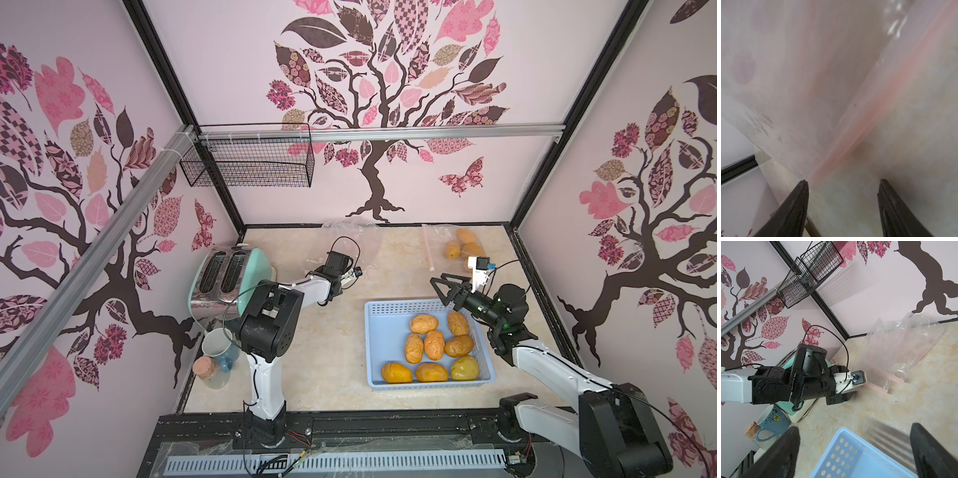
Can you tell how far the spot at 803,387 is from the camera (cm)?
I'd estimate 37.3 cm.
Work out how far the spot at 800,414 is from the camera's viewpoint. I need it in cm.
Looks like 61.1 cm.
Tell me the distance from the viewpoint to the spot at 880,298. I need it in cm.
I'd estimate 58.7 cm.
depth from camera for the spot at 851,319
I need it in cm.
About 81.7 cm.
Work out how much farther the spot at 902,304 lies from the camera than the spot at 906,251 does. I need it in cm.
13.2 cm farther.
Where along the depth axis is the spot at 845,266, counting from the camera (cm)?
It's 59.0 cm away.
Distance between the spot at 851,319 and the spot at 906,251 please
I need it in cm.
It comes to 44.1 cm.
